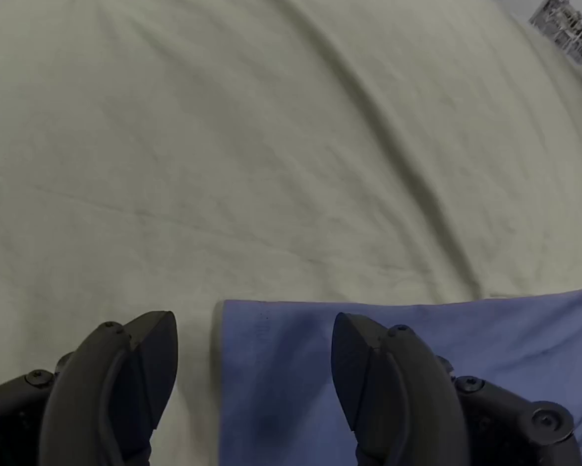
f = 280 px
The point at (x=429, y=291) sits 0.158 m from the camera.
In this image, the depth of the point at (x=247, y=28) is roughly 0.193 m.
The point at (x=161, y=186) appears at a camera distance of 0.139 m.
